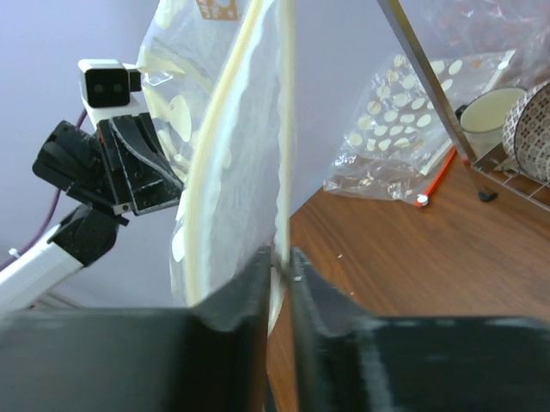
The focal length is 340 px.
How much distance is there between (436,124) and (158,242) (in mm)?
635

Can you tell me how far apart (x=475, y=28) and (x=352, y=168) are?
1.118ft

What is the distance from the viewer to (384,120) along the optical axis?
28.43 inches

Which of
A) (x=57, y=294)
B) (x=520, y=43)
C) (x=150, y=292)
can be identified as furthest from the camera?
(x=150, y=292)

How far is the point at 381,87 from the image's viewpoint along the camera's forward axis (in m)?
0.737

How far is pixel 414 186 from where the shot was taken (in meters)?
0.578

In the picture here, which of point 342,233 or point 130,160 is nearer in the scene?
point 130,160

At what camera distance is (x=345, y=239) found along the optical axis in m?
0.630

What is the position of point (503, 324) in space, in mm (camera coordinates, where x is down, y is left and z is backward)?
(11, -22, -33)

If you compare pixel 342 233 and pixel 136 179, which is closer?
pixel 136 179

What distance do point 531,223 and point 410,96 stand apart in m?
0.393

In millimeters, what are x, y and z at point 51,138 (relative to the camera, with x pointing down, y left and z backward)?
(-76, 242, -351)

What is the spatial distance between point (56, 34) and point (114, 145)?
400mm

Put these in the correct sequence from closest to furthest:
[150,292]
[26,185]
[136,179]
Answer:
1. [136,179]
2. [26,185]
3. [150,292]

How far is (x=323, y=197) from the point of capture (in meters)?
0.768

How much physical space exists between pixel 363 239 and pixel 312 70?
0.366m

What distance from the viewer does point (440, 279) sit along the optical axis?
17.89 inches

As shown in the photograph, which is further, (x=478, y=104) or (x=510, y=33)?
(x=510, y=33)

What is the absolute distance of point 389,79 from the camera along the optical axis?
2.396 feet

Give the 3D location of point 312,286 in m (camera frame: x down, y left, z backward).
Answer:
(0.021, -0.009, -0.095)

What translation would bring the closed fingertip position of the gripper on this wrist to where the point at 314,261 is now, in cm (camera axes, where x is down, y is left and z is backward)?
(7.8, -6.5, -50.2)

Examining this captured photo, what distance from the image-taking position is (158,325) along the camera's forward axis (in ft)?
0.108

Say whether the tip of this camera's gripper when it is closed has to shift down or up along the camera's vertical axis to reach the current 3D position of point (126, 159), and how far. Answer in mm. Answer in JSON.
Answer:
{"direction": "up", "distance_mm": 68}

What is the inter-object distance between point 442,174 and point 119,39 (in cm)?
60.7

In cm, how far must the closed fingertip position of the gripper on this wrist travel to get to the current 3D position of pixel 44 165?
31.7

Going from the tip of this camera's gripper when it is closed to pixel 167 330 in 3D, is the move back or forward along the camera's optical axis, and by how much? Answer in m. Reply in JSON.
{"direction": "back", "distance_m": 0.117}

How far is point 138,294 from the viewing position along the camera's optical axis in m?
0.819
